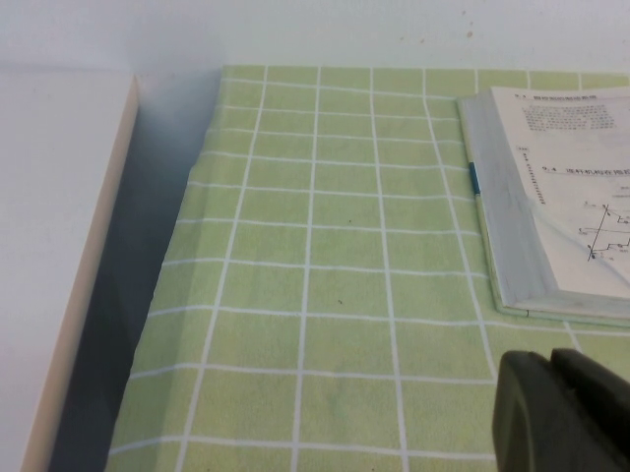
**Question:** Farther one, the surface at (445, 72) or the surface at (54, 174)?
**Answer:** surface at (445, 72)

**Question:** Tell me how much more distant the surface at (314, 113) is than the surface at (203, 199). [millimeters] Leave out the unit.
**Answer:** 102

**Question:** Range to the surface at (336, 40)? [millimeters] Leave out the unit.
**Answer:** 570

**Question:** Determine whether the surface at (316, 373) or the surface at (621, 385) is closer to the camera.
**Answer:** surface at (621, 385)

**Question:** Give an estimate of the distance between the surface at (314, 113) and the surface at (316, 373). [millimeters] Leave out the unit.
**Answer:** 286

